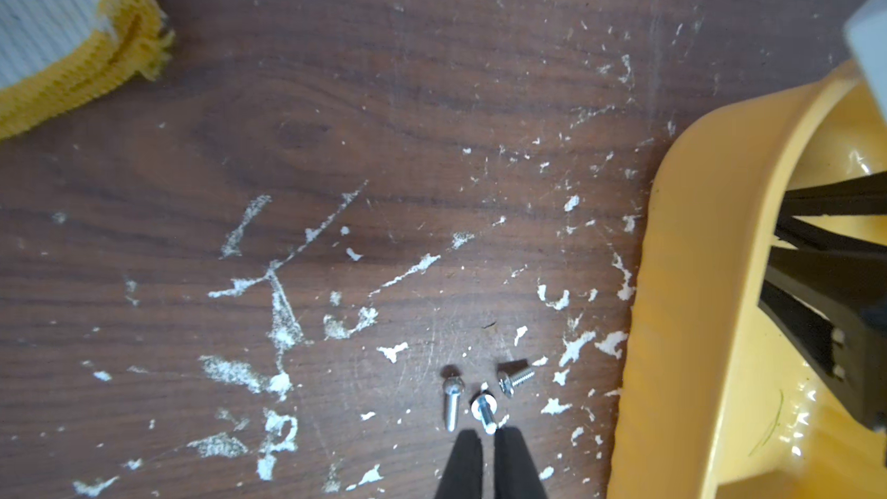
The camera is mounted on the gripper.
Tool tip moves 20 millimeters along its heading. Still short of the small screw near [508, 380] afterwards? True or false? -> true
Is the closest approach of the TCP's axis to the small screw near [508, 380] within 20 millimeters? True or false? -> false
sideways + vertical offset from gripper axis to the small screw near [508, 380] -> 12 millimeters right and 36 millimeters down
